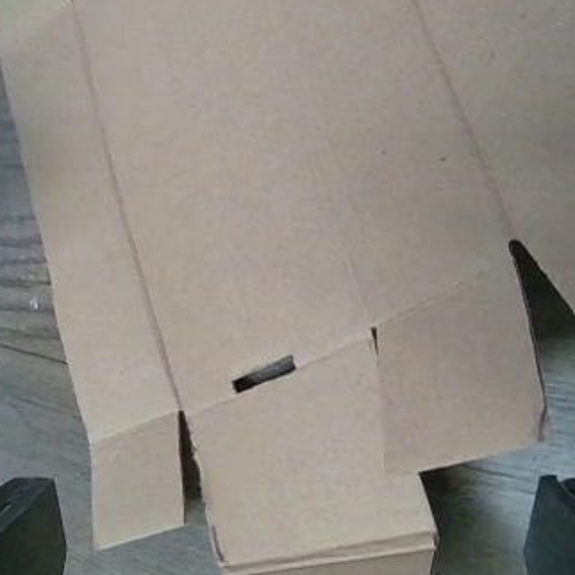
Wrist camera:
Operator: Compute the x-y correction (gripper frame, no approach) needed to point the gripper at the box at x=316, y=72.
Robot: 0.2 inches to the right, 1.4 inches up
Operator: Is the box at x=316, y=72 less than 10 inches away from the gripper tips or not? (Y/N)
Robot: Y
